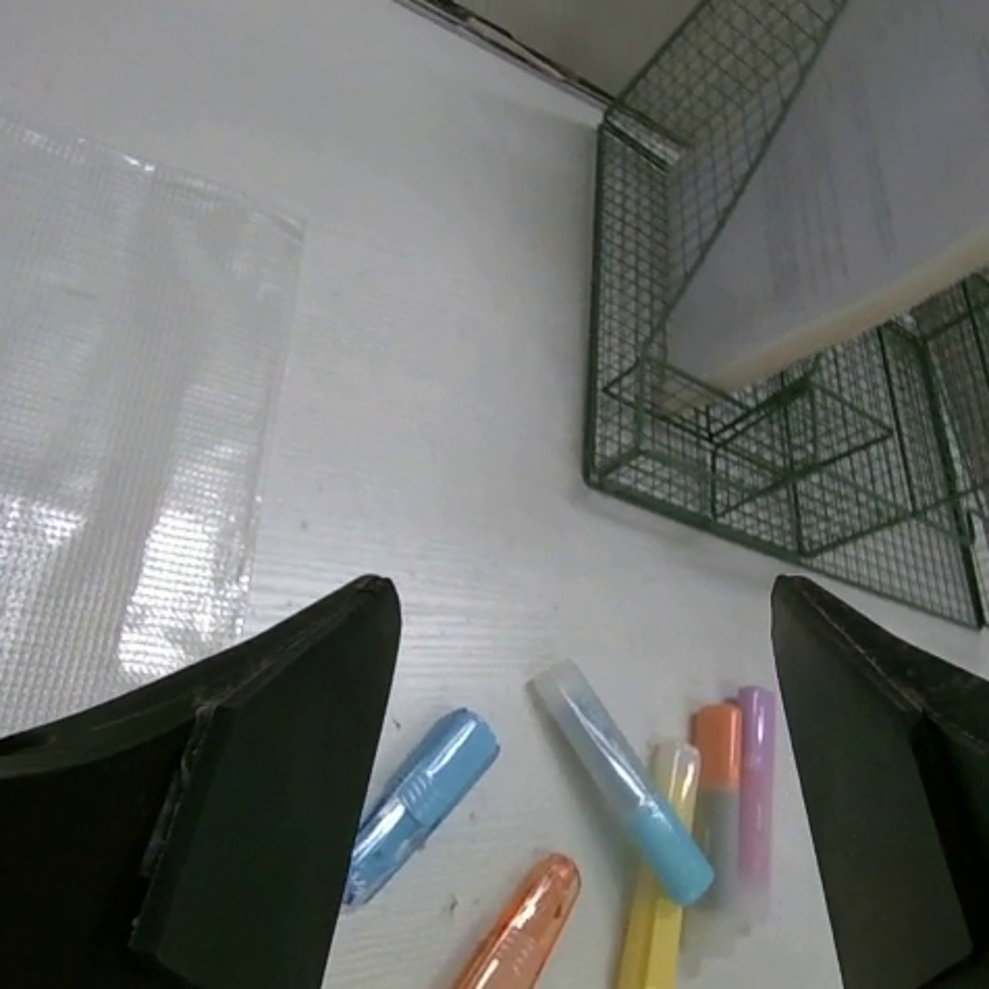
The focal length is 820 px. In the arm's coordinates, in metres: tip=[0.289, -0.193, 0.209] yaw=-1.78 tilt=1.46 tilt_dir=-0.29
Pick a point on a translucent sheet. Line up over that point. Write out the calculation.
Translucent sheet: at (121, 291)
Where the gripper would land: (254, 783)
Error right in the picture: about -0.094 m
Error up in the picture: about 0.177 m
Picture right, in the arm's axes = (cos(yaw), sin(yaw)) = (cos(-1.78), sin(-1.78)) = (-0.208, -0.978)
Picture up, in the arm's axes = (-sin(yaw), cos(yaw)) = (0.978, -0.208)
Move = error right * picture right + error up * picture up = -0.094 * (-0.208, -0.978) + 0.177 * (0.978, -0.208) = (0.193, 0.055) m
Target = tip + move = (0.289, -0.193) + (0.193, 0.055) = (0.482, -0.138) m
Distance to move = sqrt(0.193^2 + 0.055^2) = 0.201 m
Lined up before the move (within 0.02 m)? 0.201 >= 0.02, so no
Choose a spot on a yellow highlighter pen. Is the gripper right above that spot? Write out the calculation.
Yellow highlighter pen: at (643, 948)
Where the gripper would land: (254, 783)
Error right in the picture: about 0.171 m
Error up in the picture: about -0.048 m
Picture right, in the arm's axes = (cos(yaw), sin(yaw)) = (cos(-1.78), sin(-1.78)) = (-0.208, -0.978)
Picture up, in the arm's axes = (-sin(yaw), cos(yaw)) = (0.978, -0.208)
Move = error right * picture right + error up * picture up = 0.171 * (-0.208, -0.978) + (-0.048) * (0.978, -0.208) = (-0.083, -0.157) m
Target = tip + move = (0.289, -0.193) + (-0.083, -0.157) = (0.206, -0.350) m
Distance to move = sqrt((-0.083)^2 + (-0.157)^2) = 0.178 m
Lined up (within 0.02 m)? 0.178 >= 0.02, so no
